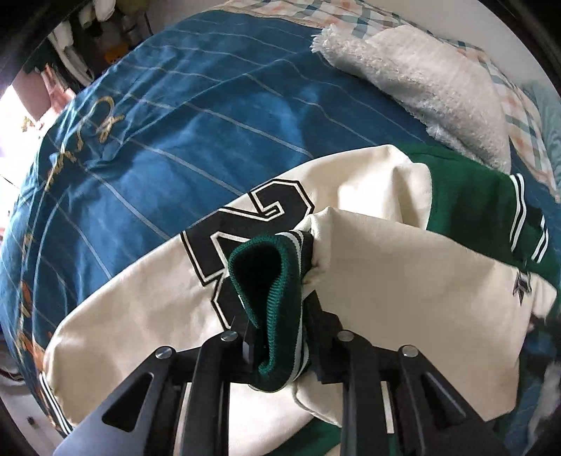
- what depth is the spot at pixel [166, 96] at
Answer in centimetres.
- 19.1 cm or so.
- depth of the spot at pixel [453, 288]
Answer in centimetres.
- Somewhere near 13.0 cm.
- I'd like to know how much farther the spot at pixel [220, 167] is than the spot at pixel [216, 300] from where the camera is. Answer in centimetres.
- By about 2.9 cm.
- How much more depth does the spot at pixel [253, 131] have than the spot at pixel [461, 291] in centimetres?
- Approximately 5.1 cm.
